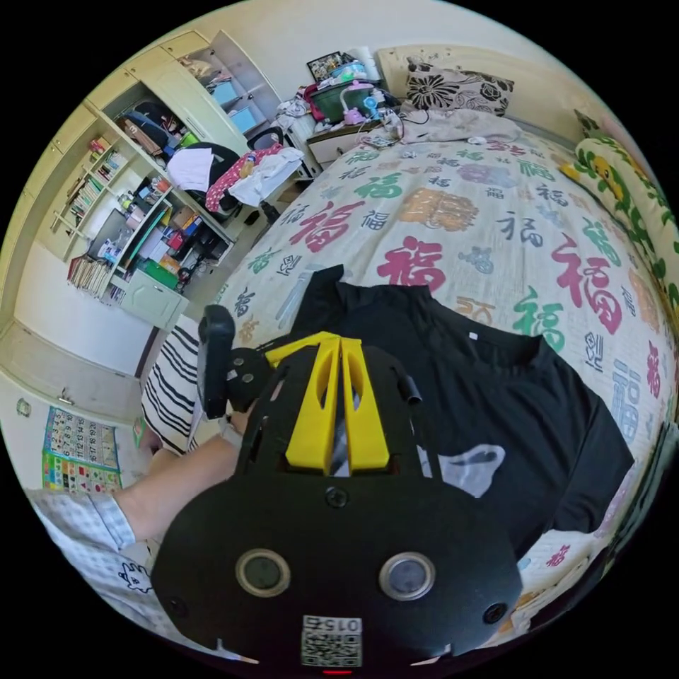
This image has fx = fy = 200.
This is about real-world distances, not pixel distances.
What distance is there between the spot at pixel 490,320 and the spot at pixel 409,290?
15.0 centimetres

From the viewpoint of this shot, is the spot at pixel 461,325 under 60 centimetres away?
yes

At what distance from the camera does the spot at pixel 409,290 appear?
33.8 centimetres

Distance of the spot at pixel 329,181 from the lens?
66.5 centimetres

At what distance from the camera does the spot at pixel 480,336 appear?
26.7 centimetres

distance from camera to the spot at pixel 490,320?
26.8 centimetres

